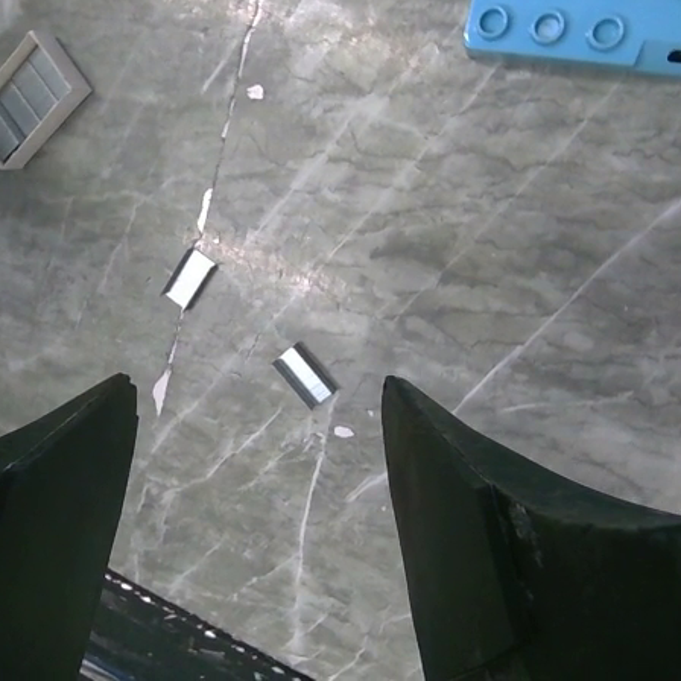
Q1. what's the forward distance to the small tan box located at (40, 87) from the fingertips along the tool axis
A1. The small tan box located at (40, 87) is 15.8cm ahead.

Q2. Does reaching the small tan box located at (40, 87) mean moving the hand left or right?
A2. For the small tan box located at (40, 87), it's left.

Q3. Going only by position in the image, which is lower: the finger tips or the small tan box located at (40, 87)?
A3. The finger tips are lower in the image.

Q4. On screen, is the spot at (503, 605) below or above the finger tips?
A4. In the picture, the spot at (503, 605) is below the finger tips.

